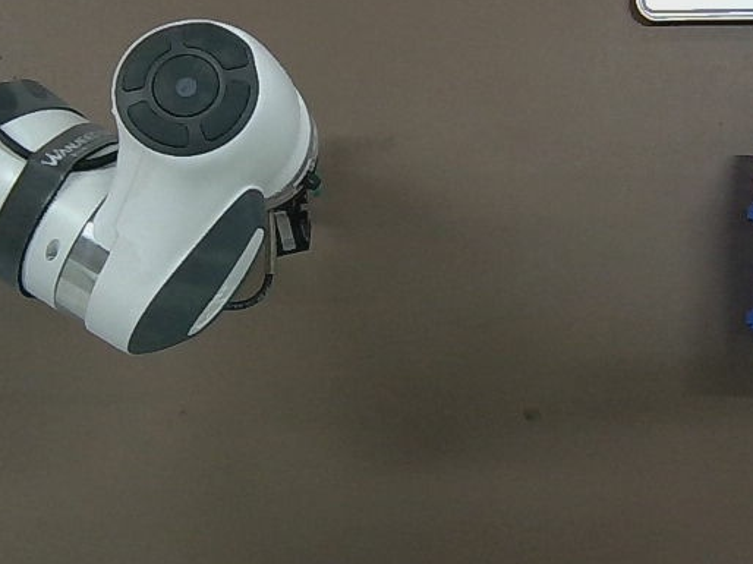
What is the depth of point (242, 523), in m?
0.83
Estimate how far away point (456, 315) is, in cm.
84.4
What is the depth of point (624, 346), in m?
0.84
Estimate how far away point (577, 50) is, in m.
0.87
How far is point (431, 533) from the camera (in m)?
0.83
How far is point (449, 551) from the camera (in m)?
0.82
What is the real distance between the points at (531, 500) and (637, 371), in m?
0.14
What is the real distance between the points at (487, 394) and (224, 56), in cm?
46.1
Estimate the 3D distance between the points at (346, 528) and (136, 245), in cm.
42.9
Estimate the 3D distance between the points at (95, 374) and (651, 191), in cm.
49.3
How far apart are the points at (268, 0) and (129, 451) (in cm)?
40.0
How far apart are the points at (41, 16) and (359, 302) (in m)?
0.37
